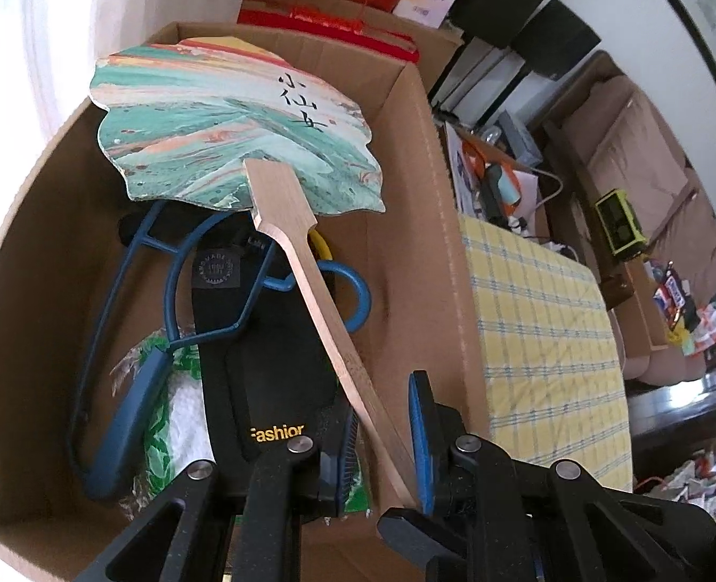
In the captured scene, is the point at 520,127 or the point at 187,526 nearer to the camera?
the point at 187,526

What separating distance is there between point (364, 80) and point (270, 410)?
289 mm

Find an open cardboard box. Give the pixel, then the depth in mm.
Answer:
[428,178], 186 mm

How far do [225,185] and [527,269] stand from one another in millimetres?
354

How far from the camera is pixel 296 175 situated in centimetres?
14.5

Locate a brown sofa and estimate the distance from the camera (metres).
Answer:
(647, 157), 0.673 metres

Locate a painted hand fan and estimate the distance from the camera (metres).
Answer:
[236,130], 0.139 metres

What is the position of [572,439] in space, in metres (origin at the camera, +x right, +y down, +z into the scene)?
(0.235, 0.165, 0.279)

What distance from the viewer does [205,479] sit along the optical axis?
6.3cm

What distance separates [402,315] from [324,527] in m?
0.148

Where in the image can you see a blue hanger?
[168, 296]

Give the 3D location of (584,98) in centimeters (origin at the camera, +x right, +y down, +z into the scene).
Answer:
(74.7, -66.1, 77.2)

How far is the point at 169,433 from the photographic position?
0.526 ft

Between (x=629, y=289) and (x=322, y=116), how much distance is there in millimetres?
700

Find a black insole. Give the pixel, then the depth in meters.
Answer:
(274, 360), 0.195 meters

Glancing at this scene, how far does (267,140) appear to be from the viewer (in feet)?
0.490

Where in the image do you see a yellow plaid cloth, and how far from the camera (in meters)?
[545,349], 0.318 meters

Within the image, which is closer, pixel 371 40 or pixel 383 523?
pixel 383 523

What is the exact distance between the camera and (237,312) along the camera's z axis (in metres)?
0.202

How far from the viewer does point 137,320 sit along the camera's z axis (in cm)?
18.9

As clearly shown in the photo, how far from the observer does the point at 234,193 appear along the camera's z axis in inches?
4.77

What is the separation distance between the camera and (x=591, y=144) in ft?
2.506
